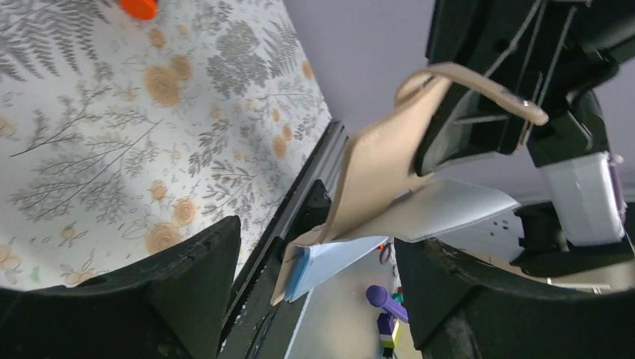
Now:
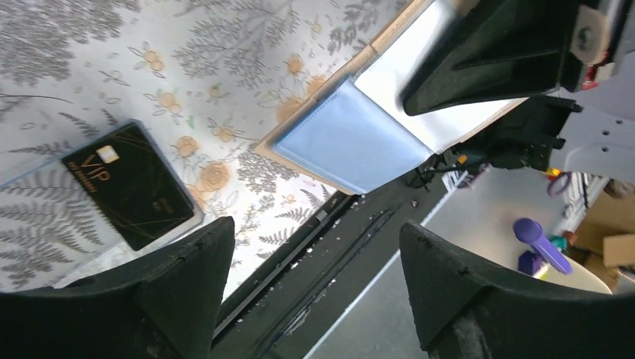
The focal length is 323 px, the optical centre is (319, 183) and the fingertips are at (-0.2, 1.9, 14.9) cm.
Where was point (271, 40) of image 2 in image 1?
[131, 170]
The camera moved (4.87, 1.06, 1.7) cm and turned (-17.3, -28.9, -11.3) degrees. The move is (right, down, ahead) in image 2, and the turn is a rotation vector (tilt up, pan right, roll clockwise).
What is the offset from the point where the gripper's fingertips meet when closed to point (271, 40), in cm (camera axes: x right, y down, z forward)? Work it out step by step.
Same point in image 1: (131, 170)
Lens distortion: small
Corrected for the turn = (131, 170) rotated by (17.3, 28.9, 11.3) degrees = (321, 56)
Disparity in x = 321 - 271 = 50 px
Pixels from centre = 321 - 319 = 2 px
Depth = (focal length * move right - pixels from centre * move ahead) / disparity = (323 * 4.87 - 2 * 1.7) / 50 = (1573.01 - 3.4) / 50 = 1569.61 / 50 = 31.4 cm
Right of the camera = (x - centre x) * depth / focal length = (271 - 319) * 31.4 / 323 = -4.7 cm
Down from the camera = (y - centre y) * depth / focal length = (40 - 183) * 31.4 / 323 = -13.9 cm
Offset = (right, down, depth) - fingertips = (-4.7, -13.9, 31.4) - (-0.2, 1.9, 14.9) = (-4.5, -15.8, 16.5) cm
Between the fingers? no
